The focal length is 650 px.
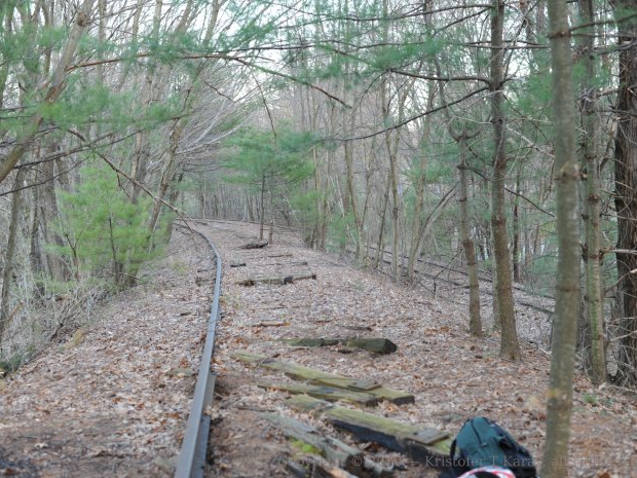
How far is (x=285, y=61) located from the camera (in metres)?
7.86

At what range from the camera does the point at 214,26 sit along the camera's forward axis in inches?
546

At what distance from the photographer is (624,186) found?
9.01 meters

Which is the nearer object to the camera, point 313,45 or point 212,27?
point 313,45

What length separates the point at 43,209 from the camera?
17.7 m

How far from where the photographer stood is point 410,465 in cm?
466

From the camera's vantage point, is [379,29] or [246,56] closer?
[246,56]

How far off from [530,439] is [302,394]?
6.99 ft

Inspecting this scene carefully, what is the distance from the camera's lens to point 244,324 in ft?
32.7

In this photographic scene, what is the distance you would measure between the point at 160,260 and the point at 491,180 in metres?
13.0

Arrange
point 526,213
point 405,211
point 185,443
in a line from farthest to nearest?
point 405,211 → point 526,213 → point 185,443

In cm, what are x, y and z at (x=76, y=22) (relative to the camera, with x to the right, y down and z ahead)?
(-287, -257, 769)

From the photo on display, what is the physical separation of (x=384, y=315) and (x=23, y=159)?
719cm

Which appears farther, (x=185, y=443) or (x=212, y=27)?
(x=212, y=27)

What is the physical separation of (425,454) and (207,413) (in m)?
1.92

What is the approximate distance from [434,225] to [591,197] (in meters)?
19.0

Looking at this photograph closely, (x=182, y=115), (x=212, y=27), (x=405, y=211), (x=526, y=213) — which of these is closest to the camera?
(x=182, y=115)

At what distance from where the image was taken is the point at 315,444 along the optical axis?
4793mm

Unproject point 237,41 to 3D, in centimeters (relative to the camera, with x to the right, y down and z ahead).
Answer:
(-92, -225, 739)

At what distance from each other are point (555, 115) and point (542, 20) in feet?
21.8

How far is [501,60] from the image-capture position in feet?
27.3

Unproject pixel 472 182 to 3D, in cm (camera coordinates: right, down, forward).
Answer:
(426, -157, 1790)

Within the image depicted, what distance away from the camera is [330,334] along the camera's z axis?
30.5ft
